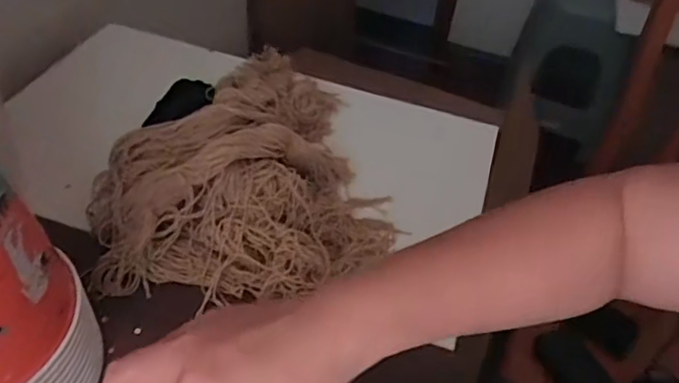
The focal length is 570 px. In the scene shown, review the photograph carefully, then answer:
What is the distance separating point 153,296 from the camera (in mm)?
528

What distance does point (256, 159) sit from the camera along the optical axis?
0.560 metres

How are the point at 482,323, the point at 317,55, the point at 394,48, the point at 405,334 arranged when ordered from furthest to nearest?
the point at 317,55 > the point at 394,48 > the point at 482,323 > the point at 405,334

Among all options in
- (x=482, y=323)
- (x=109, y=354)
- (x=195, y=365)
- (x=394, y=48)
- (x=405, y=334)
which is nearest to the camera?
(x=195, y=365)

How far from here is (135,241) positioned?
0.533 m

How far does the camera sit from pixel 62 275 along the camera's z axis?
41.9 centimetres

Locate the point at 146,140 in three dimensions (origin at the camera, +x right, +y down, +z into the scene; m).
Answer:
(-0.193, -0.051, 0.579)

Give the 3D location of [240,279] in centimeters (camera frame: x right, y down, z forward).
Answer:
(-9.1, 8.2, 53.6)

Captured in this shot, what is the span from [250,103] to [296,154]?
8.1 centimetres

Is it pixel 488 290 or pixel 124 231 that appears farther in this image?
pixel 124 231

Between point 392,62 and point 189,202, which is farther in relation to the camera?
point 392,62

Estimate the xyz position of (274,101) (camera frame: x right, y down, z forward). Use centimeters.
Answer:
(-7.4, -10.3, 65.4)

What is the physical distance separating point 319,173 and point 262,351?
0.355m

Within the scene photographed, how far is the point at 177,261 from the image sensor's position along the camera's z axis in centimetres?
54.9

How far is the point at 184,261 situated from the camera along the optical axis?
1.800 feet

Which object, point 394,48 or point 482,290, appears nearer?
point 482,290

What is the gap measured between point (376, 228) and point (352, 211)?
0.103ft

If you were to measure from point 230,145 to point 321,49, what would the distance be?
678 millimetres

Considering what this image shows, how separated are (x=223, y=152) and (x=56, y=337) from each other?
208mm

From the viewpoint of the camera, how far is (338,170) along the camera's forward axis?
64.4 centimetres

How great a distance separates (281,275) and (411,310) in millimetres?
221

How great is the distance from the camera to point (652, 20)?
994 mm

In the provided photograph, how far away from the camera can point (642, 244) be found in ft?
1.057
